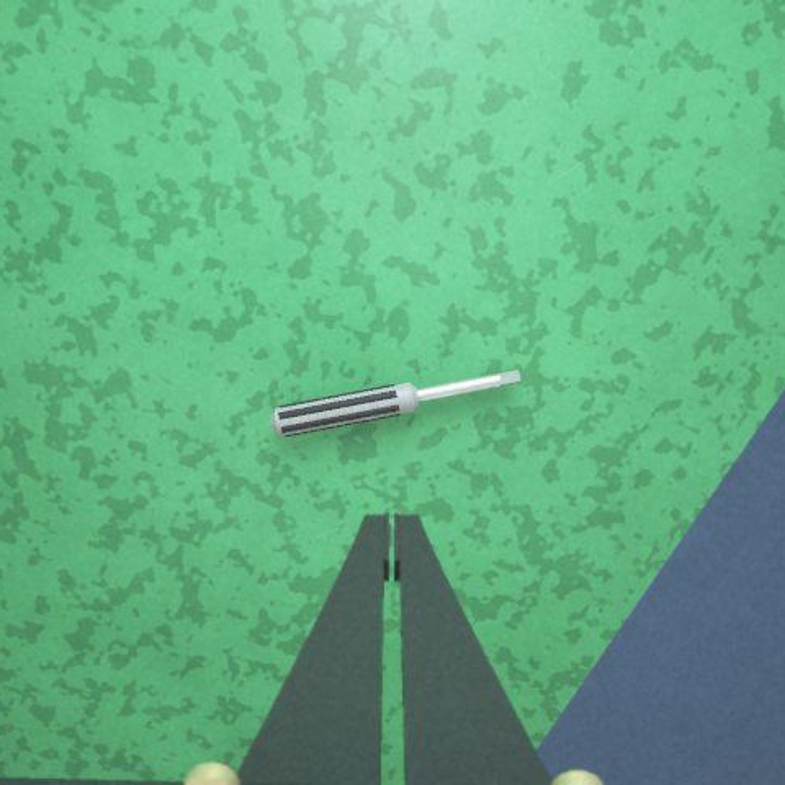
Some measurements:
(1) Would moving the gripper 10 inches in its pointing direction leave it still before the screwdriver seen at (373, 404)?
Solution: No.
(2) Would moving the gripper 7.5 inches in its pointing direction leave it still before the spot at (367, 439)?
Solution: No.
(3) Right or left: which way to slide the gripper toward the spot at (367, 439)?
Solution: Left.
